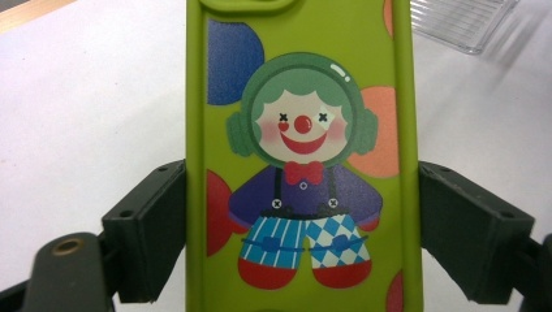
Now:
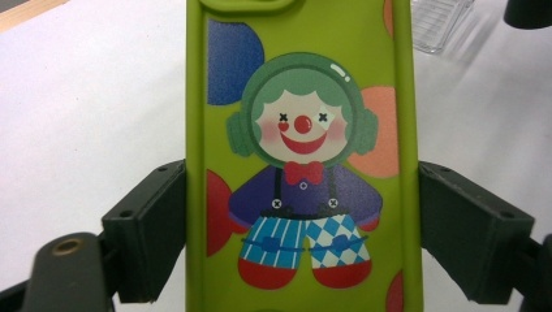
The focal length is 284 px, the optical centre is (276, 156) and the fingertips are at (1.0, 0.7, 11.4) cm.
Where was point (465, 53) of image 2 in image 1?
[505, 55]
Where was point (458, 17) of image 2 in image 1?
[502, 18]
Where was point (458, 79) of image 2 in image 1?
[498, 81]
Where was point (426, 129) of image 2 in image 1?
[465, 130]
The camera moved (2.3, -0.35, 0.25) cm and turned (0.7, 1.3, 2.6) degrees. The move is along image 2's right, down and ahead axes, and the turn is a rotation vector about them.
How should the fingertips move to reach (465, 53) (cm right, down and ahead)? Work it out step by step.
Match in image 1: (505, 55)
Lens distortion: small
With the camera's turn undone = (505, 55) rotated by (-0.7, -1.3, -2.6) degrees = (489, 51)
Shift in x = 489 - 465 = 24 px
Pixels from centre = 489 - 276 = 213 px
Depth = (focal length · move right - pixels from centre · move ahead) / shift = (284 · 2.3 - 213 · 0.25) / 24 = (653.2 - 53.25) / 24 = 599.95 / 24 = 25.0 cm
Right of the camera ≈ 16.9 cm
Down from the camera ≈ -9.1 cm
From the fingertips = (right, down, depth) - fingertips = (16.9, -9.1, 25.0) - (1.0, 0.7, 11.4) = (15.9, -9.8, 13.6) cm
Between the fingers? no
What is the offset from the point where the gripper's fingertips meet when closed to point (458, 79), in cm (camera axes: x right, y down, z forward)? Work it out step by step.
Match in image 1: (498, 81)
Lens distortion: small
With the camera's turn undone = (498, 81) rotated by (-0.7, -1.3, -2.6) degrees = (484, 76)
Shift in x = 484 - 458 = 26 px
Pixels from centre = 484 - 276 = 208 px
Depth = (focal length · move right - pixels from centre · move ahead) / shift = (284 · 2.3 - 208 · 0.25) / 26 = (653.2 - 52) / 26 = 601.2 / 26 = 23.1 cm
Right of the camera ≈ 15.1 cm
Down from the camera ≈ -6.3 cm
From the fingertips = (right, down, depth) - fingertips = (15.1, -6.3, 23.1) - (1.0, 0.7, 11.4) = (14.1, -7.0, 11.7) cm
Between the fingers? no
